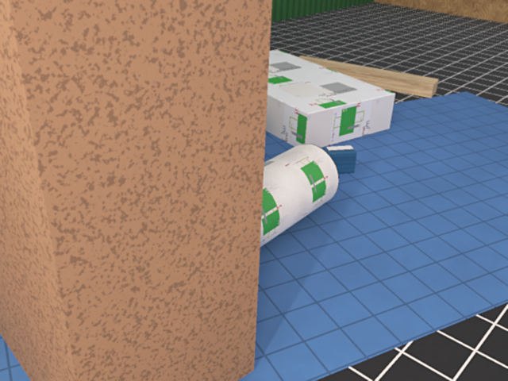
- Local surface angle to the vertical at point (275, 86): 90 degrees
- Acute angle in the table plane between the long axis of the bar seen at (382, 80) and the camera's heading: 62 degrees
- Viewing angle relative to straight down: 61 degrees
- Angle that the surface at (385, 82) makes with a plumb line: 0 degrees
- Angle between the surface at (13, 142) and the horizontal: 90 degrees
